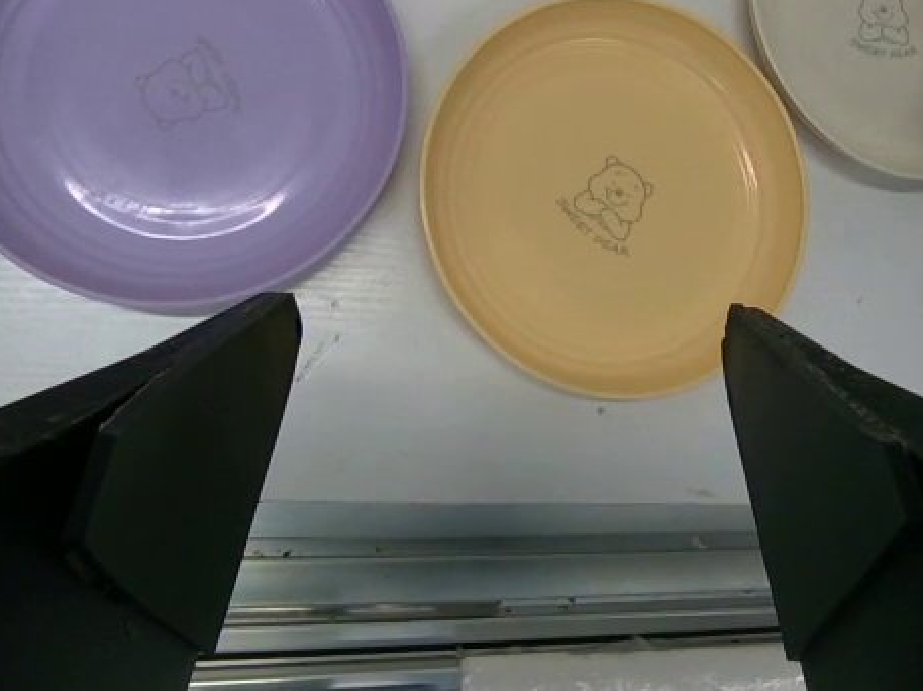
> which way do i move the gripper sideways to get away from the lilac plate near [162, 59]?
[a] right [b] left
[a]
> When the lilac plate near [162, 59] is moved to the yellow plate near [614, 186], does it go right or left in the photo?
[a] right [b] left
[a]
> Does a 35cm forward stroke of the gripper leave the fingertips short of the yellow plate near [614, 186]?
[a] No [b] Yes
[a]
